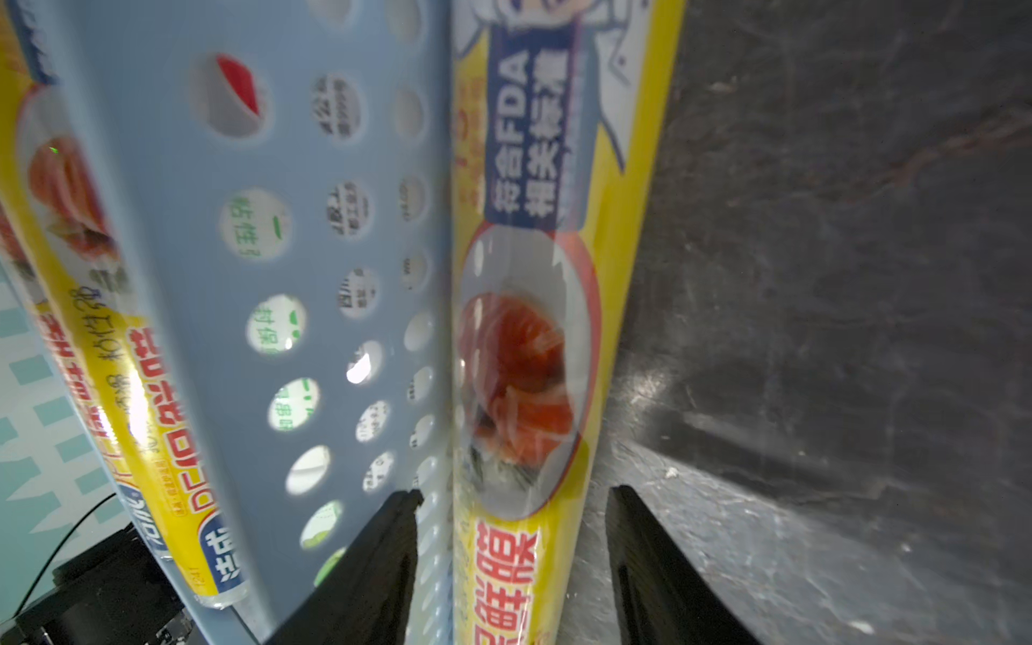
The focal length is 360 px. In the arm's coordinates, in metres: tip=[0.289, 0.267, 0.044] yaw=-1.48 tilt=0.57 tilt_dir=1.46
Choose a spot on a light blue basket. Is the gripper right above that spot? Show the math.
Light blue basket: pixel (199, 285)
Going straight down, the gripper lands at: (510, 519)
Gap right in the image ≈ -0.021 m
Gap up in the image ≈ 0.067 m
Image right, in the arm's axes = (cos(yaw), sin(yaw)) = (cos(-1.48), sin(-1.48)) = (0.091, -0.996)
Image up, in the arm's axes = (-sin(yaw), cos(yaw)) = (0.996, 0.091)
Move = gap right * image right + gap up * image up = -0.021 * (0.091, -0.996) + 0.067 * (0.996, 0.091) = (0.065, 0.027) m
New position = tip + move = (0.289, 0.267) + (0.065, 0.027) = (0.354, 0.294) m
Distance to move = sqrt(0.065^2 + 0.027^2) = 0.070 m
Lined up (within 0.02 m)? 0.070 >= 0.02, so no
